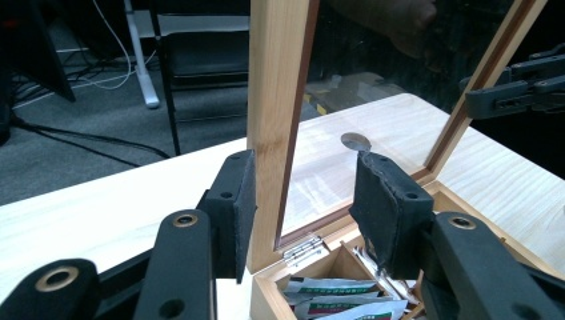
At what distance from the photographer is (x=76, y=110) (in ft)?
4.951

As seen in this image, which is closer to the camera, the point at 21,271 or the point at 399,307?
the point at 399,307

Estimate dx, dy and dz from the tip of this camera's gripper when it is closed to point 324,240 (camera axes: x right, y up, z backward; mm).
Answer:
(26, -61, -131)

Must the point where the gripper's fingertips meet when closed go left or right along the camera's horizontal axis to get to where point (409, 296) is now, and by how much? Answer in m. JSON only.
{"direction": "right", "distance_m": 0.089}

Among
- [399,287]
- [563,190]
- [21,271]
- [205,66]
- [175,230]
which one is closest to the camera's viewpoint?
[175,230]

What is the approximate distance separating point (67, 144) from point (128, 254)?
131.5cm

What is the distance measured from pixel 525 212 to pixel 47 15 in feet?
7.487

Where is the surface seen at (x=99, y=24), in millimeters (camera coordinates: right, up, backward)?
(-1118, 826, -1750)

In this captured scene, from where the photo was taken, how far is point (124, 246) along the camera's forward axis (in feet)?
0.984

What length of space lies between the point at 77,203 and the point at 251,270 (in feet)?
0.804

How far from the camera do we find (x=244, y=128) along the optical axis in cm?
154.7

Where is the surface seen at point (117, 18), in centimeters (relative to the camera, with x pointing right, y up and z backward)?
(-100.5, 86.8, -175.2)

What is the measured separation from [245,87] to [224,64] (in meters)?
0.739

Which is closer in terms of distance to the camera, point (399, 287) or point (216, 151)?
point (399, 287)

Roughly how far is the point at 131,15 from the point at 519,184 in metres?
1.820

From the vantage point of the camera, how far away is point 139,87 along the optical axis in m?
1.739

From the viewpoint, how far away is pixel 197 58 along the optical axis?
1.149 meters

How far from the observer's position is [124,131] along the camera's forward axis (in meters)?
1.421

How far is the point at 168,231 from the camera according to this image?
65 mm

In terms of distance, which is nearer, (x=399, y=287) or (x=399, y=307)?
(x=399, y=307)

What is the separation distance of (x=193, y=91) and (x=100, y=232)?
5.169ft

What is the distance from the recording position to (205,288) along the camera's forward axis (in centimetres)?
5.1

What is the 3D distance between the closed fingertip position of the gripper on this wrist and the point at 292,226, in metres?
0.114

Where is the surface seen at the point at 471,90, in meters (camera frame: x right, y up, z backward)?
(0.156, 0.058, -0.237)

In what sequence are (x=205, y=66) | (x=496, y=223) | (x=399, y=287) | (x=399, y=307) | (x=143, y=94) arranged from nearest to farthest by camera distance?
(x=399, y=307) → (x=399, y=287) → (x=496, y=223) → (x=205, y=66) → (x=143, y=94)

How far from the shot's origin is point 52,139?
4.332 ft

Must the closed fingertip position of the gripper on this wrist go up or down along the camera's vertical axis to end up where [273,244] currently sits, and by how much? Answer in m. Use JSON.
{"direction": "down", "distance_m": 0.054}
